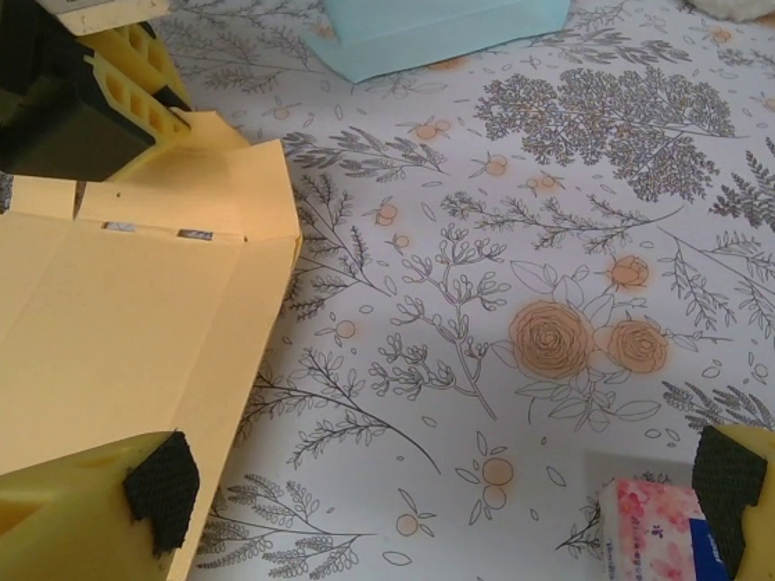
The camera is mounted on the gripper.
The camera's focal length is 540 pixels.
1. How much reach is still needed along the approach axis to get level with the paper box at [132, 332]? Give it in centimeters.
14.6cm
2. What left-right and up-down translation of the end effector aligns it with the small flower-print packet at [655, 531], leaving depth alone? Give it in centimeters.
7.6cm to the right; 10.1cm down
3. How far does the TCP still need to travel forward to reach the level of the small flower-print packet at [655, 531]? Give it in centimeters.
6.1cm
4. How far to the left or right of where the gripper is pointing is the paper box at [132, 332]? Give it in centimeters.
14.6cm to the left
